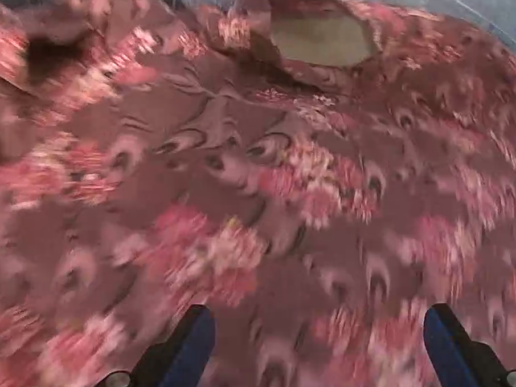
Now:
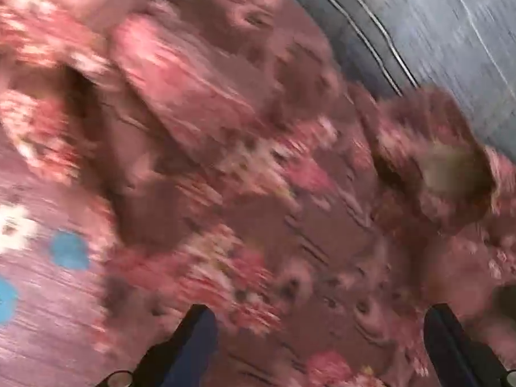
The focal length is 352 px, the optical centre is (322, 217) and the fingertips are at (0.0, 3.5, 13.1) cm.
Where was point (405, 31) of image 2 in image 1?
out of view
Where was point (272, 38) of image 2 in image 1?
[95, 0]
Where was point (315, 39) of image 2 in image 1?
out of view
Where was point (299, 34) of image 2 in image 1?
out of view
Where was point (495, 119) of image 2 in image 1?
out of view
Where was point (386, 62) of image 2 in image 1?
out of view
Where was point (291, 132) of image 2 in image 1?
[114, 52]
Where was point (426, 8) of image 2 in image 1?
out of view
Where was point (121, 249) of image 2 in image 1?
out of view
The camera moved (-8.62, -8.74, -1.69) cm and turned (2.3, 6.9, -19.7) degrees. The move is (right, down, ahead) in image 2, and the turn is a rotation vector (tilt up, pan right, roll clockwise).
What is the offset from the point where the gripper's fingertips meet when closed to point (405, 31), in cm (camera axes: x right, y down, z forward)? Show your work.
Same point in image 1: out of view, so can't triangulate
Depth by eye ≈ 21.2 cm
Right of the camera ≈ 5.7 cm
Down from the camera ≈ -12.7 cm
From the fingertips = (right, down, depth) - fingertips = (5.7, -12.7, 21.2) - (0.0, 3.5, 13.1) = (5.7, -16.2, 8.1) cm
Between the fingers? no
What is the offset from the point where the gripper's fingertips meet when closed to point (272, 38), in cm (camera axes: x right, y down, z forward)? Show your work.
Same point in image 1: (95, 0)
Lens distortion: too large to triangulate
Depth by eye ≈ 17.3 cm
Right of the camera ≈ -2.7 cm
Down from the camera ≈ -9.8 cm
From the fingertips = (right, down, depth) - fingertips = (-2.7, -9.8, 17.3) - (0.0, 3.5, 13.1) = (-2.7, -13.3, 4.2) cm
Between the fingers? no
